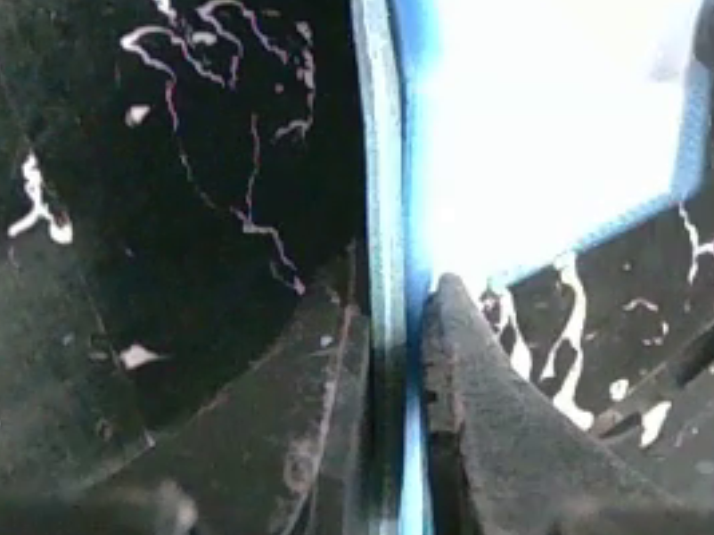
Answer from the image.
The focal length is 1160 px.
[request] Which is farther out, point column 311, row 177 or point column 389, row 319? Answer in a sentence.
[reply] Point column 311, row 177 sits farther back.
[request] Which is farther out, point column 429, row 9 or point column 225, row 325? Answer in a sentence.
[reply] Point column 225, row 325 sits farther back.
[request] Which is farther out, point column 696, row 327 or point column 9, row 207? Answer in a sentence.
[reply] Point column 696, row 327 sits farther back.
[request] Q: distance between point column 159, row 247 and point column 9, row 207? Answer in a sentence.
[reply] I get 27 millimetres.
